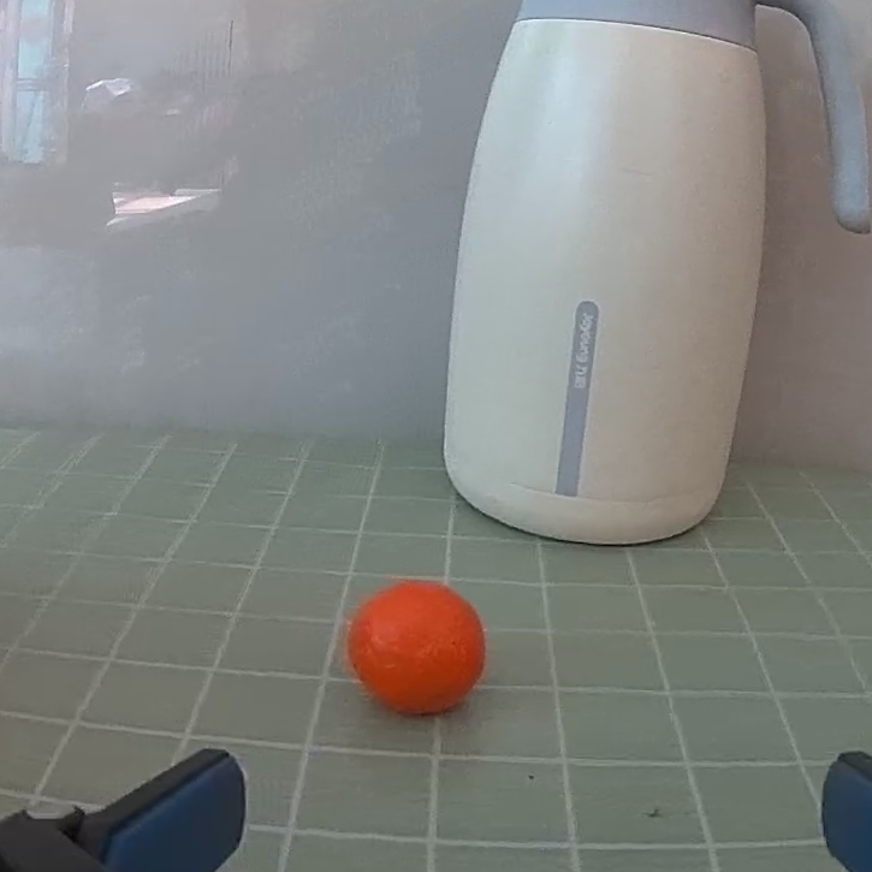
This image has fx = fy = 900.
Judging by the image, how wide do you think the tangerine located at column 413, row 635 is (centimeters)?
3.9 centimeters.
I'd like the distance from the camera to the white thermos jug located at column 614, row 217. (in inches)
12.3 inches.
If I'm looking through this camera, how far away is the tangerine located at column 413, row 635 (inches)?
9.7 inches.
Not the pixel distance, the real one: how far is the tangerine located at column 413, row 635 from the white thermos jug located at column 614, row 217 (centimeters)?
17.2 centimeters.
